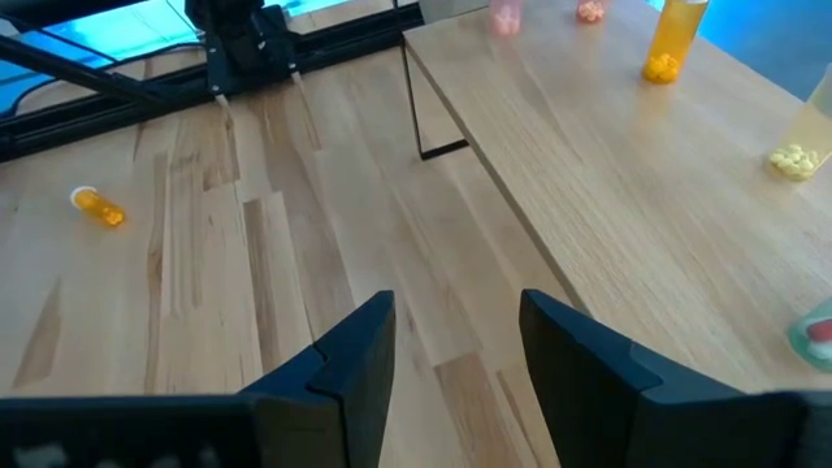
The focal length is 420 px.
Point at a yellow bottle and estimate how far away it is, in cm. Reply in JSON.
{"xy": [85, 196], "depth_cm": 46.4}
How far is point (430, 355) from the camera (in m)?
0.342
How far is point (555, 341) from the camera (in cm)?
8.3
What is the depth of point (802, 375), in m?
0.169
